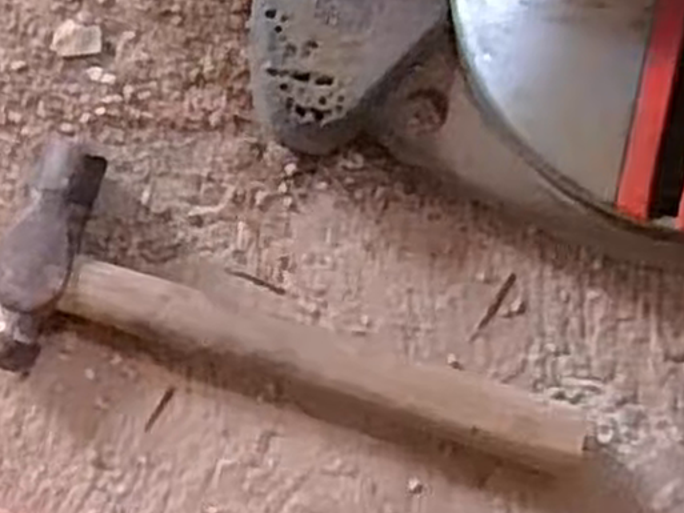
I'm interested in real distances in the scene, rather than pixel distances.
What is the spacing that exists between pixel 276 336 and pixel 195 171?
87 mm

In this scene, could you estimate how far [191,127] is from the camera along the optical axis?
1.575ft

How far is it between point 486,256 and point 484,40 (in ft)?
0.318

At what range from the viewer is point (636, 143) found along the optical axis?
45.4 cm

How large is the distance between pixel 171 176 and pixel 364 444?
146 mm

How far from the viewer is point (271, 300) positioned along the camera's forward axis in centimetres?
47.6

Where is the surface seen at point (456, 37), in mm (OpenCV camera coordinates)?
(49, -94, 458)

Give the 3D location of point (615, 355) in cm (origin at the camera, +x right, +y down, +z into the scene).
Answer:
(12.0, 4.3, 48.3)

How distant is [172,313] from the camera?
0.447 metres

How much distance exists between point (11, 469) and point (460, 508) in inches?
7.69

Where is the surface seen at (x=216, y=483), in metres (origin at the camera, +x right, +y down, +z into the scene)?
(-0.055, 0.098, 0.466)

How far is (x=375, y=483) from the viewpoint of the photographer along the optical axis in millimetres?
470

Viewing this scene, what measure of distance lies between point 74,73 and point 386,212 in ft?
0.511

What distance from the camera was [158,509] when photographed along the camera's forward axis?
46.3 centimetres

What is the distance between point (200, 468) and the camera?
46.6 cm

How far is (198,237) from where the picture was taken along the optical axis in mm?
478

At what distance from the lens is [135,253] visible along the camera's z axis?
18.63 inches
